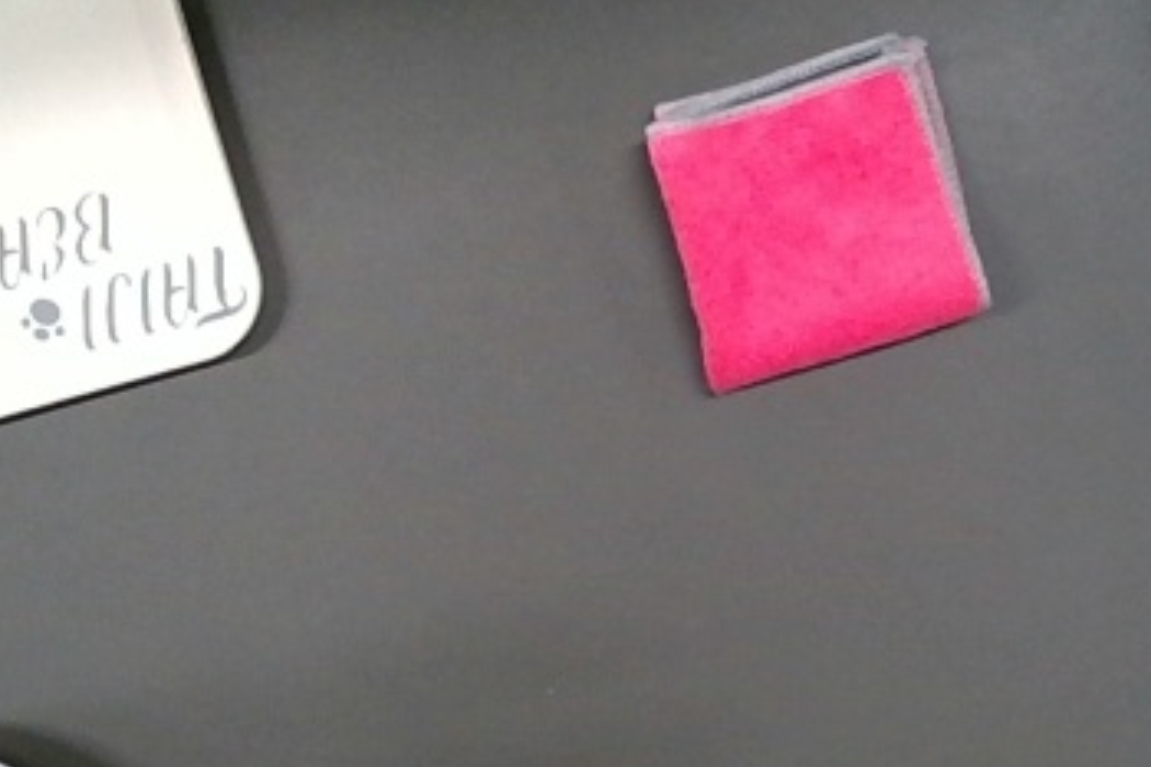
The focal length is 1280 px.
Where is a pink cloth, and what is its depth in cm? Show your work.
Position in the image: (807, 179)
Endpoints: (779, 76), (853, 353)
Span in the image = sqrt((853 - 779)**2 + (353 - 76)**2) = 287 px
Real span ~ 11.9 cm
Distance = focal length * real span / span in the image = 1280 * 11.9 / 287 = 53.1 cm
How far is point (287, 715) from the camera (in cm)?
59.5
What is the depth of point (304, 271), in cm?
56.5
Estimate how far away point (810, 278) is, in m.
0.53
